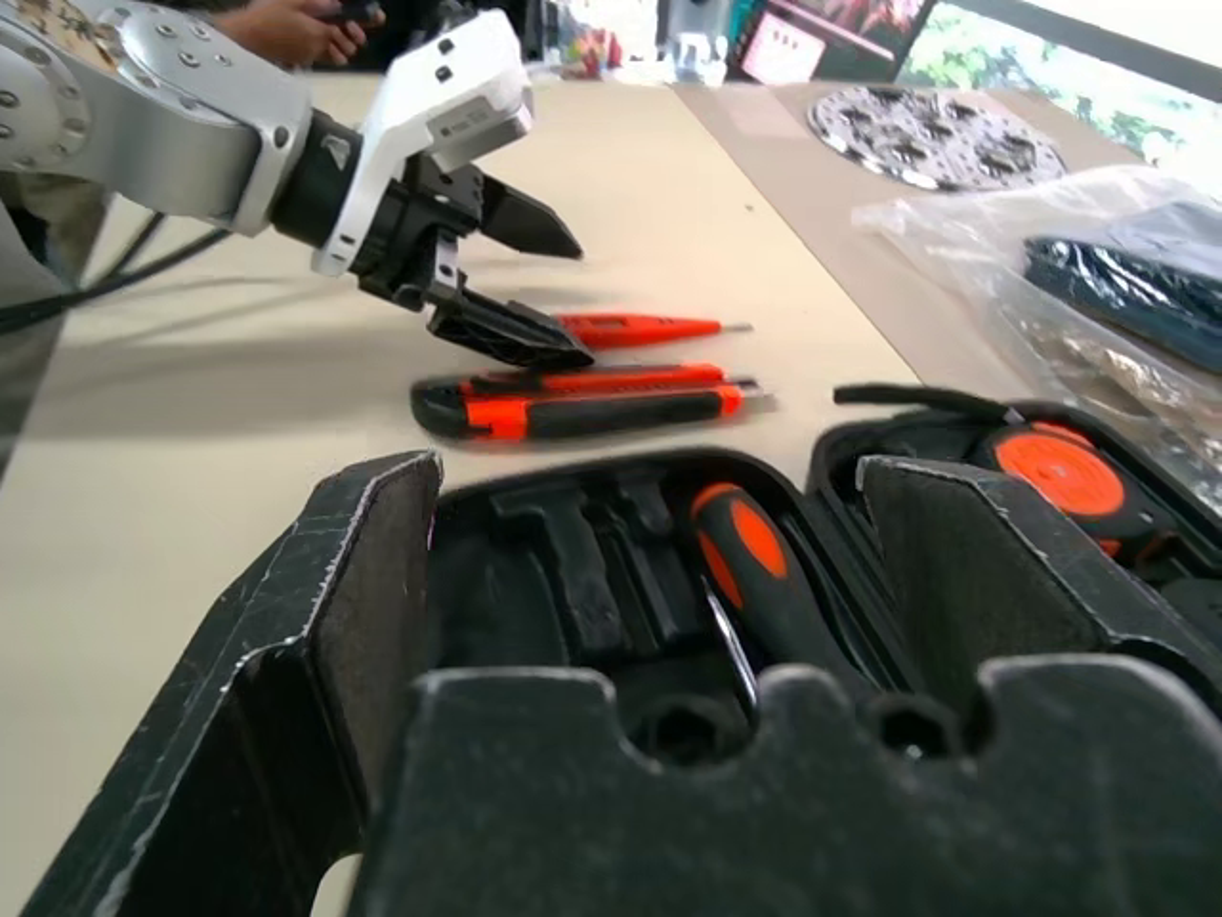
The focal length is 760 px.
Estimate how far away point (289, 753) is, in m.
0.060
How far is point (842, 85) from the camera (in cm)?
70.1
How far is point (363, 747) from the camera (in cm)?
6.6
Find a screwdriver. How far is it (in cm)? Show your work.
Position in the image: (753, 564)
Endpoints: (740, 614), (807, 576)
Apparent size = √((807 − 740)² + (614 − 576)²) = 77 px
True size ≈ 2.4 cm
Depth = focal length × true size ÷ apparent size = 760 × 2.4 ÷ 77 = 23.7 cm
